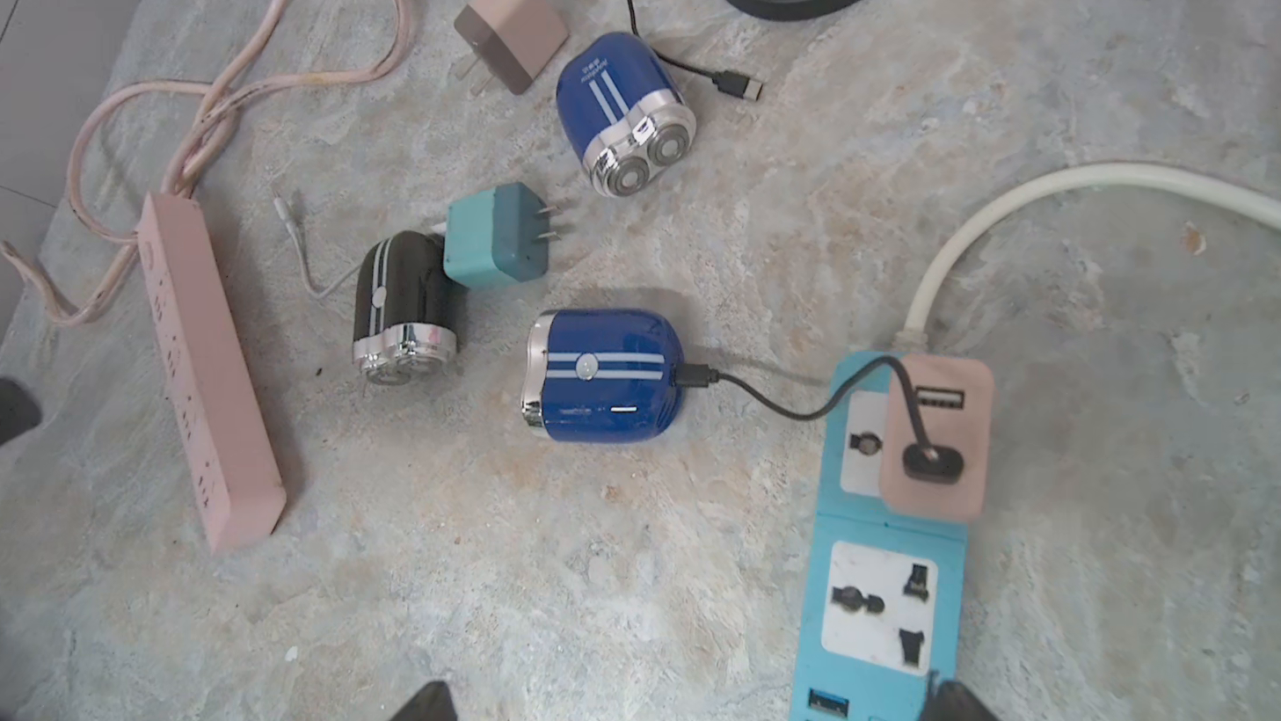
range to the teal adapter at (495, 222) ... 292 millimeters
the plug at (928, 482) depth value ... 159 millimeters
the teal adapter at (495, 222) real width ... 52 millimeters
